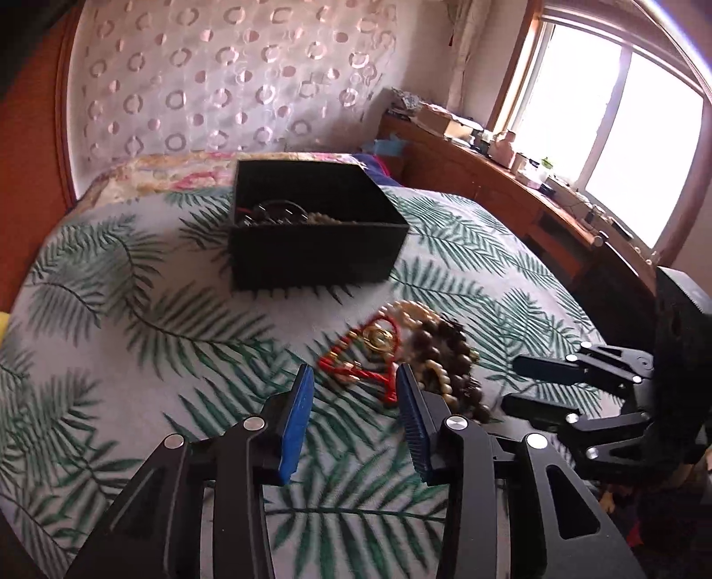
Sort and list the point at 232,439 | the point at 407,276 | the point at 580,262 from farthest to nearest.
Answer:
the point at 580,262
the point at 407,276
the point at 232,439

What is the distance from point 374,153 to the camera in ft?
5.358

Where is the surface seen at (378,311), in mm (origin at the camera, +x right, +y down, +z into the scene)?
(18, 6, 204)

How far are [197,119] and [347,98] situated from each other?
3.603 ft

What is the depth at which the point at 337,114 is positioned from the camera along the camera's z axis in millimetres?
1706

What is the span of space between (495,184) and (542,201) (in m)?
0.292

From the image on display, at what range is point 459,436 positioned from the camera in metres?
0.071

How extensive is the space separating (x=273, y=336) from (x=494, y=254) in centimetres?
29.8

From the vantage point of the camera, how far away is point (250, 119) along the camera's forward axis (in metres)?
1.504

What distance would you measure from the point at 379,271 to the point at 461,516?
0.619 ft

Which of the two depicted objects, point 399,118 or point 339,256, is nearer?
point 339,256

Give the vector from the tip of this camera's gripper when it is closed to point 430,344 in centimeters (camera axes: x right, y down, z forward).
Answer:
(5.1, -0.7, 5.1)

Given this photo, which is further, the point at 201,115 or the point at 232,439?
the point at 201,115

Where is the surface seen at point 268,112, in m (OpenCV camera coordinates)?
(-0.618, -1.350, 1.518)

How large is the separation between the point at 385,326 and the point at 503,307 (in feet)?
0.459

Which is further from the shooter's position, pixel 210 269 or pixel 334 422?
pixel 210 269

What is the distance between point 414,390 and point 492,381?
121mm

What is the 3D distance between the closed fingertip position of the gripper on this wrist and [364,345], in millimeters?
52

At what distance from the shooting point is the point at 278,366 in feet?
0.514

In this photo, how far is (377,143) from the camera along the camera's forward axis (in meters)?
1.602

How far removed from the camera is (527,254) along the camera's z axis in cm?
36.0

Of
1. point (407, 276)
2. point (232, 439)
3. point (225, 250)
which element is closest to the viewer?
point (232, 439)

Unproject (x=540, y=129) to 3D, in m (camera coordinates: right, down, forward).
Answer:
(1.236, -1.160, 1.240)

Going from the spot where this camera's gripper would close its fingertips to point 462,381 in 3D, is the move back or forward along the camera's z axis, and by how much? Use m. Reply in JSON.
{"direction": "forward", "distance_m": 0.027}

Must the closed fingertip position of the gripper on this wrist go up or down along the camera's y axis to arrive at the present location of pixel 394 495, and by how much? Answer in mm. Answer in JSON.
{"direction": "down", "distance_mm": 67}

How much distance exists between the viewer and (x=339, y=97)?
1604mm

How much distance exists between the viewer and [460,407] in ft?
0.511
